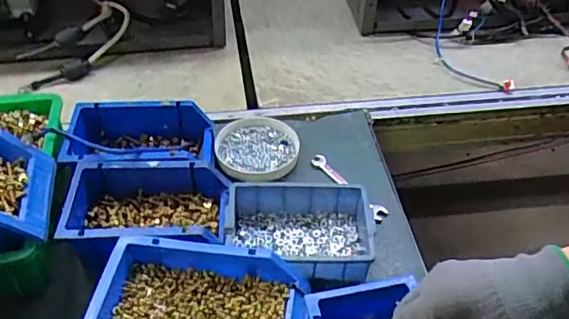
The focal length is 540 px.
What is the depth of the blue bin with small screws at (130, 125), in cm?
63.1
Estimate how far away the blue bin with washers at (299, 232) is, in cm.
56.0
